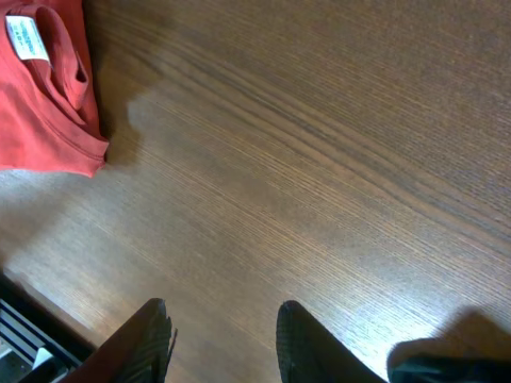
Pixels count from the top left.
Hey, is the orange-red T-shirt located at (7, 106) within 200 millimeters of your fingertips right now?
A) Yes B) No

B

